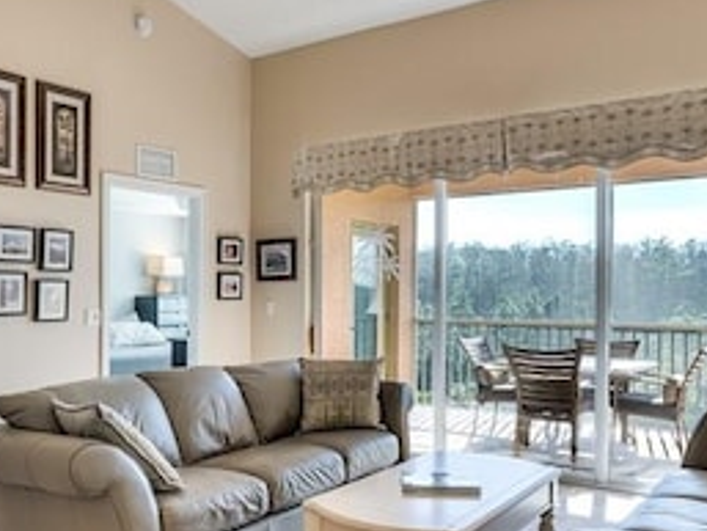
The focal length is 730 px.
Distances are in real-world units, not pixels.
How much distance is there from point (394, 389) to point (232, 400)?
0.97 meters

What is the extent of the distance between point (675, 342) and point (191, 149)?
3806 millimetres

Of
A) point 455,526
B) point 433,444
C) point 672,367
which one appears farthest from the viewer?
point 433,444

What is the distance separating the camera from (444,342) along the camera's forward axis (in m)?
5.52

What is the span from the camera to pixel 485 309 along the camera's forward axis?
216 inches

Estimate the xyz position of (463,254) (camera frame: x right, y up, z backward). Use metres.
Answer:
(0.82, 0.07, -5.54)

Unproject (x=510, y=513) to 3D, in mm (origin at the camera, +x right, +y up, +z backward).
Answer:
(613, -982, -2841)

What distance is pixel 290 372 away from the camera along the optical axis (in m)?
4.26

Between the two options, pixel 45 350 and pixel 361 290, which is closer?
pixel 45 350

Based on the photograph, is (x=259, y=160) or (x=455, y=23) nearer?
(x=455, y=23)

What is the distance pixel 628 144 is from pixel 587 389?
160 centimetres

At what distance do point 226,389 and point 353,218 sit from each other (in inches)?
108

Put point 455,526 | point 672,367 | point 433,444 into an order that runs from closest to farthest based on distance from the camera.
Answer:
1. point 455,526
2. point 672,367
3. point 433,444

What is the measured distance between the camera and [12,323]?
456cm

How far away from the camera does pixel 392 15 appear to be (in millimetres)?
5504

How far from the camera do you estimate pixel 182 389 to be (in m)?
3.64

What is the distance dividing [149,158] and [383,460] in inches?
116

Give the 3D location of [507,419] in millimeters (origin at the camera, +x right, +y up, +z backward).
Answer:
(1222, -1247, -5800)

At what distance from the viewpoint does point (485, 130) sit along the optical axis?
200 inches

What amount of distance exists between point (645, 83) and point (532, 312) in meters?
1.68

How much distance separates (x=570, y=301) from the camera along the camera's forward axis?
5028mm

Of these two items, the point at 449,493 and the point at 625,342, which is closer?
the point at 449,493

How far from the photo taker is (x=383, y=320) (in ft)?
20.2
